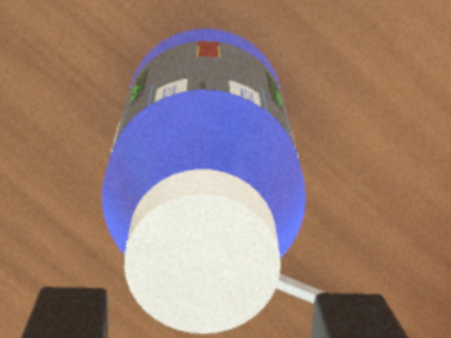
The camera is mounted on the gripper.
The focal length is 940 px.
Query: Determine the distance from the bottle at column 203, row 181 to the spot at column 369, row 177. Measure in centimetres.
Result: 11.8 centimetres.
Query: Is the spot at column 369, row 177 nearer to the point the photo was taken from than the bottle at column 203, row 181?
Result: No.
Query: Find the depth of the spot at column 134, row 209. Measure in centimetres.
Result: 19.4 centimetres.
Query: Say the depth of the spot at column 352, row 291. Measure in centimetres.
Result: 30.4 centimetres.
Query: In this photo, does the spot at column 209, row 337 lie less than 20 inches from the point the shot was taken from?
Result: Yes.
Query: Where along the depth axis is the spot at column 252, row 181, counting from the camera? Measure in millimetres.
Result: 193 millimetres.
